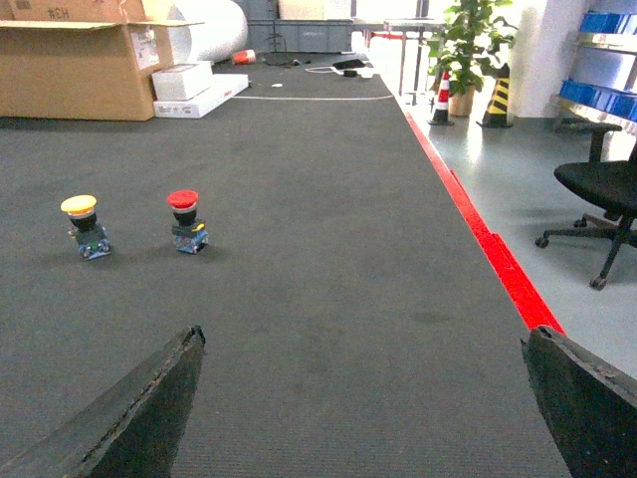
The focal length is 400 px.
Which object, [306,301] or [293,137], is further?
[293,137]

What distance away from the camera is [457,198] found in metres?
0.72

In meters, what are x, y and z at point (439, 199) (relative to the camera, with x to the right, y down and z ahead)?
(0.202, -0.085, 0.713)

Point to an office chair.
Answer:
[601, 194]

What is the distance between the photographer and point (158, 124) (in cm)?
111.4

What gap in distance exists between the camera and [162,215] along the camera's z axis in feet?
2.10

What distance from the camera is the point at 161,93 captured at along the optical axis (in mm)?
1157

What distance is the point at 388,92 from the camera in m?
1.54

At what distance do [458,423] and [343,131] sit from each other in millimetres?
870

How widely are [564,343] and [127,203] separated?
0.71 metres

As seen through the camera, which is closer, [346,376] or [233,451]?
[233,451]

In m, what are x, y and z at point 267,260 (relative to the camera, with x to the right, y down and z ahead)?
(-0.077, 0.017, 0.528)

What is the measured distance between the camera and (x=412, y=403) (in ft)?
1.12

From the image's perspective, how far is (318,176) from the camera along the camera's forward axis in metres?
0.80

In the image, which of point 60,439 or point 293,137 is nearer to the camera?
point 60,439

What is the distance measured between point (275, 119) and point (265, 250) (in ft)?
2.38

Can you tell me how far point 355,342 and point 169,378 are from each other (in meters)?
0.33

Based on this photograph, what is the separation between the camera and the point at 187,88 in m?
1.17
